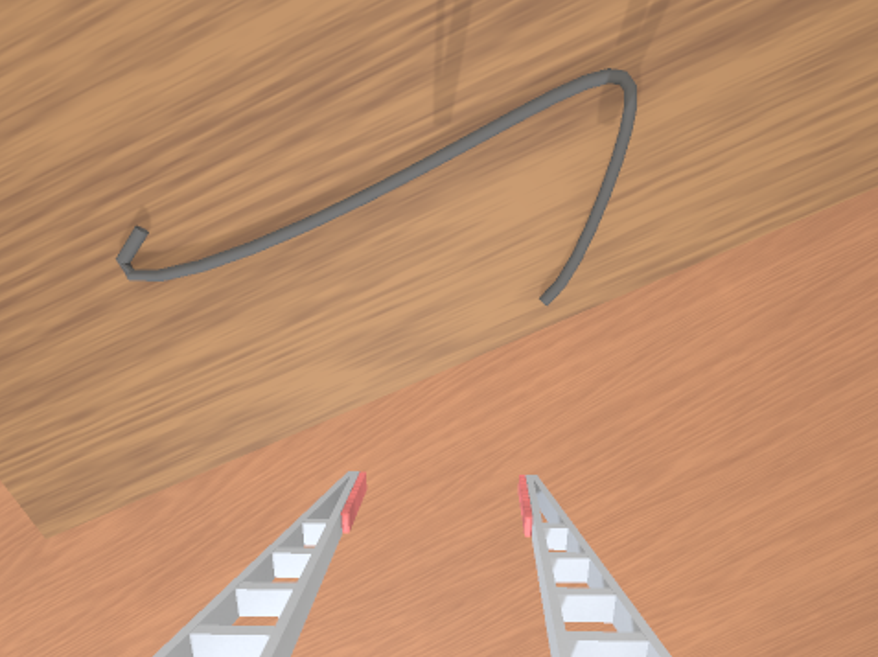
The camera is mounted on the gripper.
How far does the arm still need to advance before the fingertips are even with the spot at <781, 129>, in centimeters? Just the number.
7
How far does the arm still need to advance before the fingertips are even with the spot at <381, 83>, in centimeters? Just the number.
7
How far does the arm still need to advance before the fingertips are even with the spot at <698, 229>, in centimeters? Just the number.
7
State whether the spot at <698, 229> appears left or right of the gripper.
right
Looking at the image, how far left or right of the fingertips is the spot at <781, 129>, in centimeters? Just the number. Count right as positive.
+14
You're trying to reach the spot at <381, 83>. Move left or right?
left
